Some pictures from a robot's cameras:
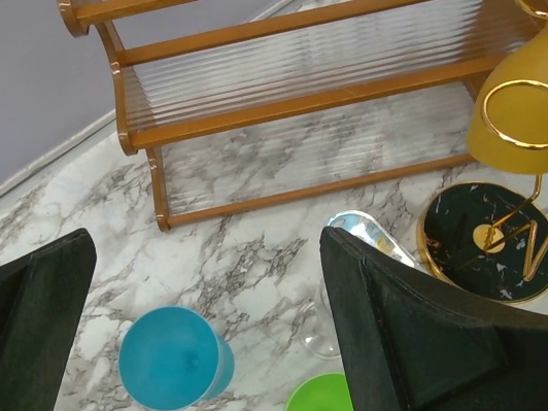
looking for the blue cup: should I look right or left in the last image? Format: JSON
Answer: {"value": "left"}
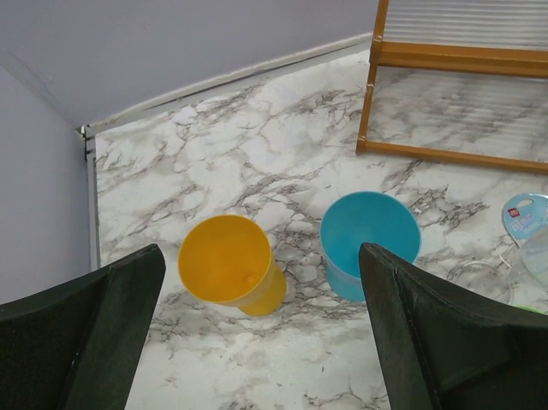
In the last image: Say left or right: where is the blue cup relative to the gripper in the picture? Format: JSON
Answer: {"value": "right"}
